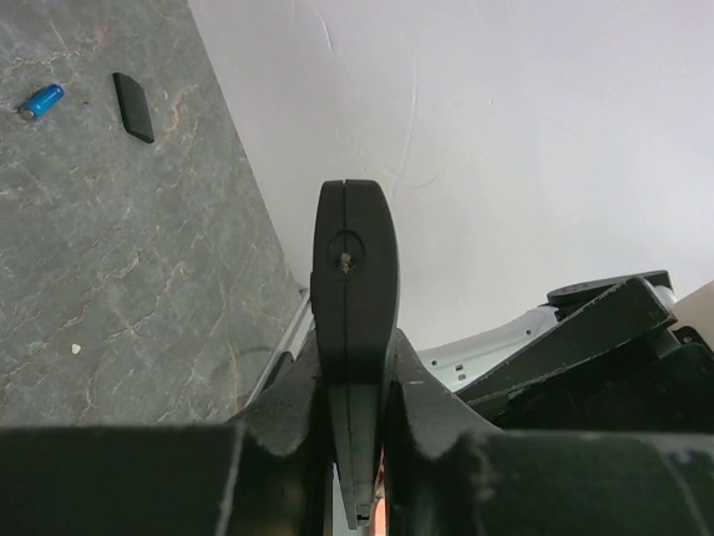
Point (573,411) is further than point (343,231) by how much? Around 0.107 m
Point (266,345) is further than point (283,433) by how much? Around 0.524 m
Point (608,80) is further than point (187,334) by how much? Around 0.259 m
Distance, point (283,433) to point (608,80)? Around 0.783 m
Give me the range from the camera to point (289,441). Around 0.068 m
